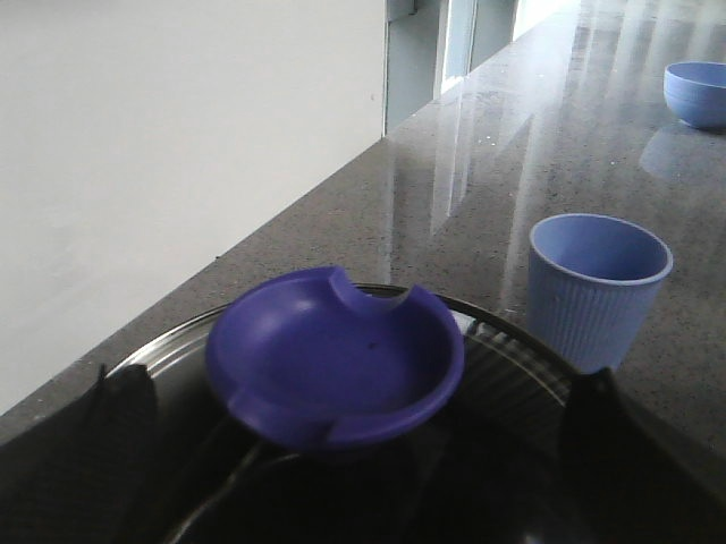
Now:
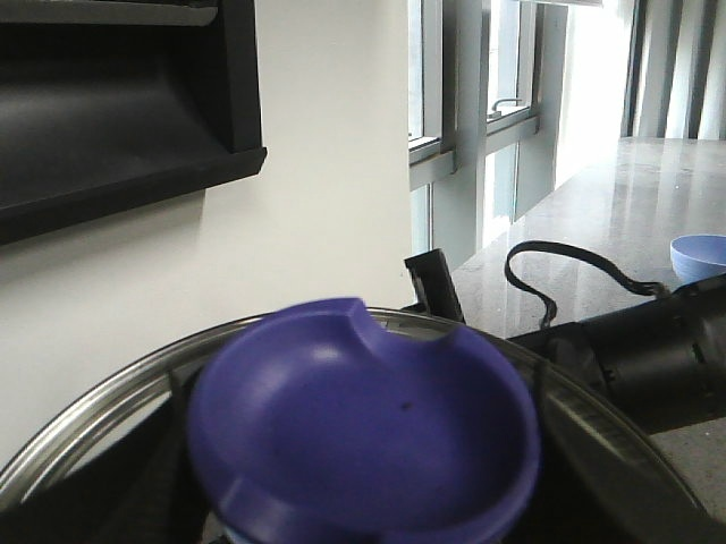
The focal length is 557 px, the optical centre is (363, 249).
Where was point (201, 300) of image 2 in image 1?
[125, 72]
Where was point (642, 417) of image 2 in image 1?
moved
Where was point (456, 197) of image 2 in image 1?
[412, 43]
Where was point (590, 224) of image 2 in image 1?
[564, 63]
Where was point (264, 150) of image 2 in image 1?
out of view
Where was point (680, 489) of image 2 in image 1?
moved
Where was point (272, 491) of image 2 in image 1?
on the gripper
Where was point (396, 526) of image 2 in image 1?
on the gripper
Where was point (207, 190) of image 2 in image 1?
out of view
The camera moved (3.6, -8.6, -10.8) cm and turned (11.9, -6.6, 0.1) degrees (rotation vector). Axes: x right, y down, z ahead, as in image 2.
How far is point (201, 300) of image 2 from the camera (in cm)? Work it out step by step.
Match in image 1: (125, 72)
Lens distortion: small
With the camera's turn undone = (125, 72) rotated by (-11.9, 6.6, -0.1) degrees = (206, 198)
Shift in y = 198 - 300 = -102 px
Pixels from centre = 198 - 249 = -51 px
Depth = (focal length * move down - pixels from centre * move ahead) / shift = (557 * (-8.6) - (-51) * (-10.8)) / (-102) = (-4790.2 - 550.8) / (-102) = -5341 / (-102) = 52.4 cm
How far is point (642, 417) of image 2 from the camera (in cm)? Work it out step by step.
Match in image 1: it moved, so can't triangulate
Depth by eye: about 23.1 cm
